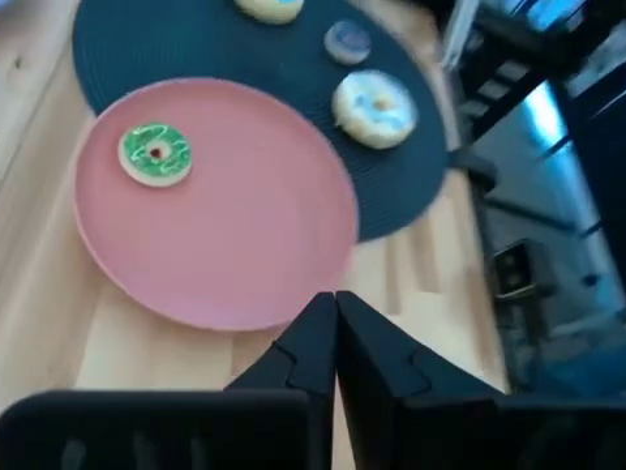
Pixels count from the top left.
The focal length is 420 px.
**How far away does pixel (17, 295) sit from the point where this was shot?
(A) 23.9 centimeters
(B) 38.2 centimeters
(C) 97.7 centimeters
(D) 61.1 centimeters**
A

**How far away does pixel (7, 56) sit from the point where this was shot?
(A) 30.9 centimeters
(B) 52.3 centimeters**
A

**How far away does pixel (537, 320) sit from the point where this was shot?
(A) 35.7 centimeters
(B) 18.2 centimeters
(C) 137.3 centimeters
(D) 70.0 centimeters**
A

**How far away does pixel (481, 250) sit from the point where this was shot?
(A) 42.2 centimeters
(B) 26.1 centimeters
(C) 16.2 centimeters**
A

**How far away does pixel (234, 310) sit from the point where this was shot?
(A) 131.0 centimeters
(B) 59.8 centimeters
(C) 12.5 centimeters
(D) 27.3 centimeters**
D

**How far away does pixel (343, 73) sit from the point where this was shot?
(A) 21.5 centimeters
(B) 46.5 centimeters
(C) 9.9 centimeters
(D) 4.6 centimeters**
B

